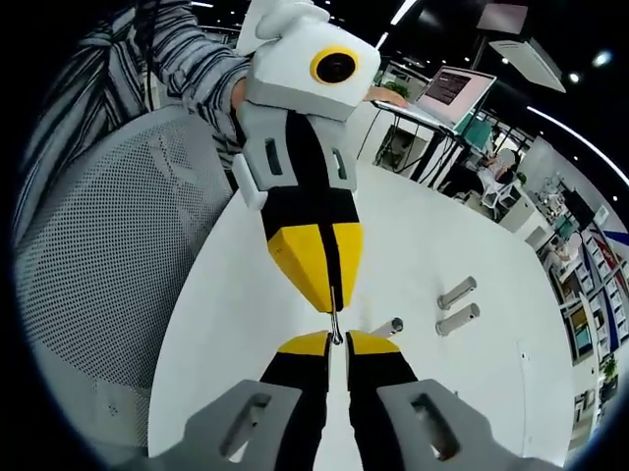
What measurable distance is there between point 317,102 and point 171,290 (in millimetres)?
244

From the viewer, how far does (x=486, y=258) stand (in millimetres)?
396

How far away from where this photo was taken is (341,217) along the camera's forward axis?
0.380ft

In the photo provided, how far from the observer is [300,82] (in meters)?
0.093

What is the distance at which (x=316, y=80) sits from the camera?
0.094m

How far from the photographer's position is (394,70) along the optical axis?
3153 mm

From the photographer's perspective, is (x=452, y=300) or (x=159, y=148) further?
(x=452, y=300)

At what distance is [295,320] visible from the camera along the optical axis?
7.84 inches

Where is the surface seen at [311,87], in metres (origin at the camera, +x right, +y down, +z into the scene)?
(-0.009, -0.090, 0.099)

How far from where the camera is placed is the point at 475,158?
1.751 m

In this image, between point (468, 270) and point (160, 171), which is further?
point (468, 270)

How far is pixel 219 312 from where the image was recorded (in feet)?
0.585

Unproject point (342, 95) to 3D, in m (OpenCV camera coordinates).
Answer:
(0.010, -0.094, 0.111)

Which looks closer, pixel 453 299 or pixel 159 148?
pixel 159 148

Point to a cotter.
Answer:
(336, 322)

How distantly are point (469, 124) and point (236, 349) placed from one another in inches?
71.44

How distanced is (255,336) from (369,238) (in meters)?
0.212

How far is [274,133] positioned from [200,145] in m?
0.195
